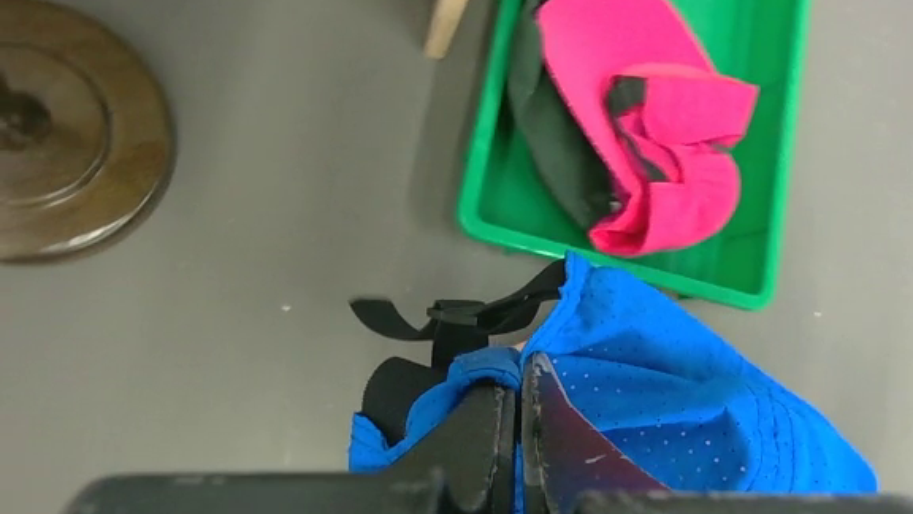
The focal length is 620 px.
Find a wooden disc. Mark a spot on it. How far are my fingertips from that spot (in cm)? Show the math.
Where the fingertips would meet: pixel (519, 368), depth ~ 14.9 cm
Wooden disc: pixel (86, 135), depth ~ 35.4 cm
Forward = object depth - fingertip depth = 35.4 - 14.9 = 20.5 cm
Right of the fingertips ~ -24.9 cm
Down from the fingertips ~ -10.7 cm
Total distance = sqrt(forward**2 + right**2 + down**2) = sqrt(20.5**2 + (-24.9)**2 + (-10.7)**2) = 34.0 cm
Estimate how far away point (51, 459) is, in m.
0.36
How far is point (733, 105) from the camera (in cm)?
48.1
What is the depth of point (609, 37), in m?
0.46
